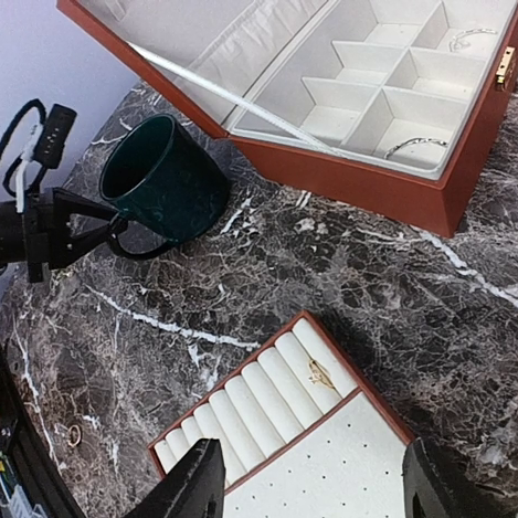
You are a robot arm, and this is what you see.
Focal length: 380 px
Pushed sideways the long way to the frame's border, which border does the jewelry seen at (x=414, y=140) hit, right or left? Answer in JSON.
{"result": "left"}
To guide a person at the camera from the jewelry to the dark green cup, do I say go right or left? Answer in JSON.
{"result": "left"}
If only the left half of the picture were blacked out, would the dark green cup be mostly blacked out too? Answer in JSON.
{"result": "yes"}
